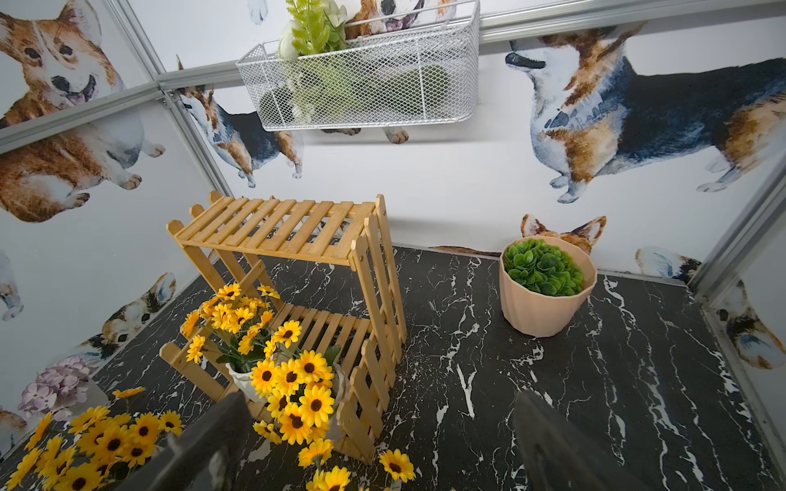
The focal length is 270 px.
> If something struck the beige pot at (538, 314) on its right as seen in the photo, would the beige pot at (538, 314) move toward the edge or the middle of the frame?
the middle
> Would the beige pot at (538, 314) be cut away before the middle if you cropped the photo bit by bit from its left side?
no
